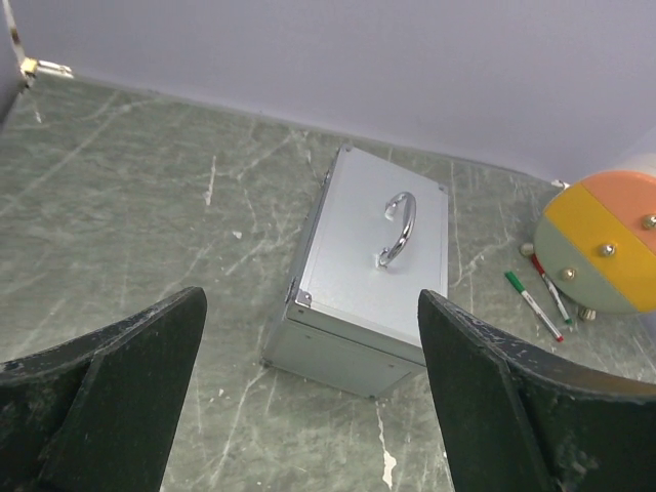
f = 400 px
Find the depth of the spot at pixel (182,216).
The spot at pixel (182,216) has a depth from the camera of 56.5 centimetres.
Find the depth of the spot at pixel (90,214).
The spot at pixel (90,214) has a depth from the camera of 51.9 centimetres.
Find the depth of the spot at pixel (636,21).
The spot at pixel (636,21) has a depth from the camera of 67.5 centimetres.
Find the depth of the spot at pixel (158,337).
The spot at pixel (158,337) has a depth from the camera of 11.0 centimetres.
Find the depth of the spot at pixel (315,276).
The spot at pixel (315,276) has a depth from the camera of 38.6 centimetres.
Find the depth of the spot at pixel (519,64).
The spot at pixel (519,64) has a depth from the camera of 72.4 centimetres.
